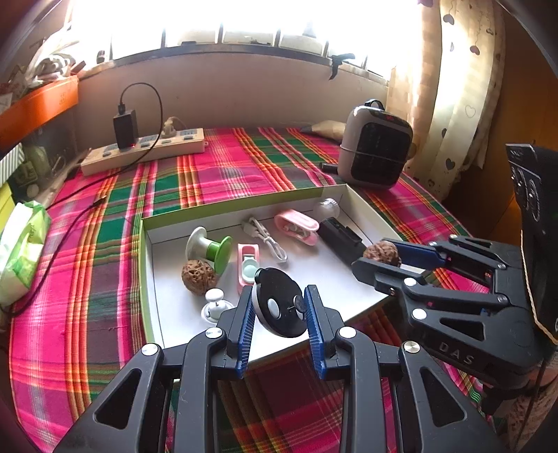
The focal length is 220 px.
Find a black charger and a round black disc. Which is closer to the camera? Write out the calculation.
Black charger: pixel (124, 129), depth ≈ 27.3 cm
Round black disc: pixel (279, 303), depth ≈ 10.7 cm
Depths: 10.7 < 27.3
Closer: round black disc
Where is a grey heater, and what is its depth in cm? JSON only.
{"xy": [377, 150], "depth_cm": 28.4}
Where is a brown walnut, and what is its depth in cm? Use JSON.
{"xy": [382, 253], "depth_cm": 14.3}
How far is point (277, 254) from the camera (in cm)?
20.2
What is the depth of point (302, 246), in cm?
22.3
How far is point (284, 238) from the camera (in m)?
0.226
